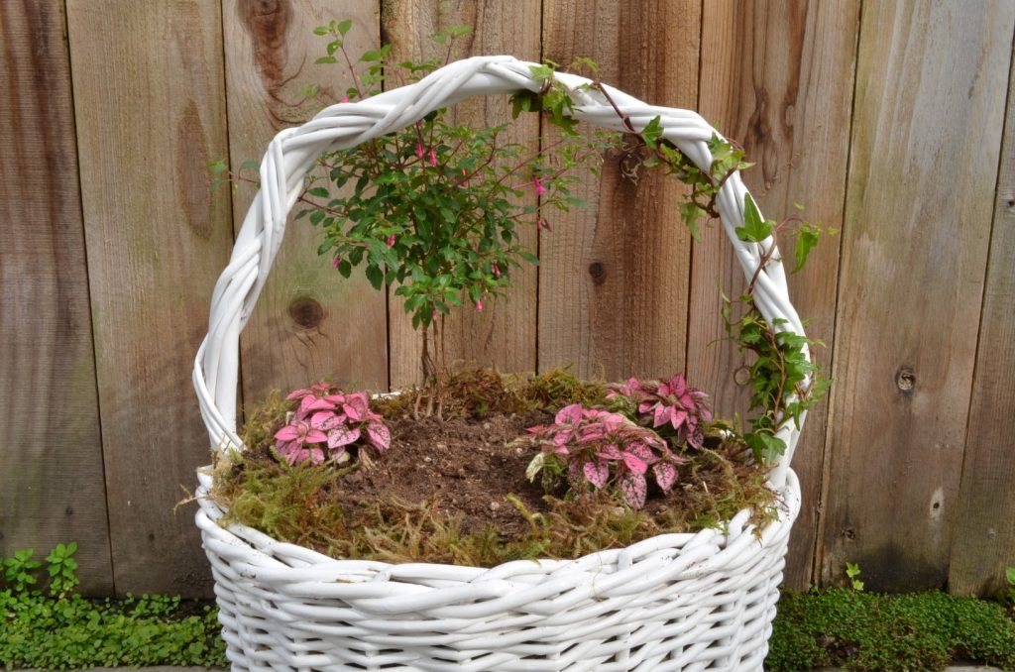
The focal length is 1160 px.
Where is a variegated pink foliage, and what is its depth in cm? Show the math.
Pixel: (604, 453)
Endpoints: (529, 430), (675, 473)
Size in the image = sqrt((675 - 529)^2 + (473 - 430)^2) = 152 px
Real size: about 12.5 cm
Depth = focal length * real size / size in the image = 1160 * 12.5 / 152 = 95.4 cm
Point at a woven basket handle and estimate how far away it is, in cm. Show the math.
Pixel: (396, 117)
Endpoints: (235, 249), (736, 177)
Size in the image = sqrt((736 - 235)^2 + (249 - 177)^2) = 506 px
Real size: about 40.9 cm
Depth = focal length * real size / size in the image = 1160 * 40.9 / 506 = 93.8 cm
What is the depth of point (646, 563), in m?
0.82
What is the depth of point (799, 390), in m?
0.93
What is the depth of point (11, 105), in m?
1.31
